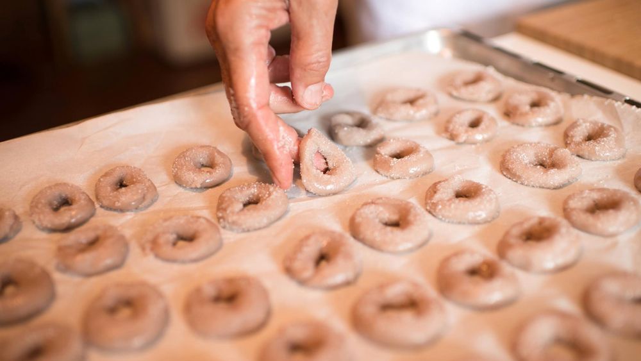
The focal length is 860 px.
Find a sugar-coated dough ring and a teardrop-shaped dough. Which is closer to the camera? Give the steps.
Sugar-coated dough ring: pixel (399, 315), depth ≈ 39.4 cm
Teardrop-shaped dough: pixel (332, 169), depth ≈ 48.9 cm
Depths: 39.4 < 48.9
Closer to the camera: sugar-coated dough ring
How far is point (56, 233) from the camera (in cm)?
45.7
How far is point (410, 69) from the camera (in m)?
0.60
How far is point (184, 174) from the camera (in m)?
0.49
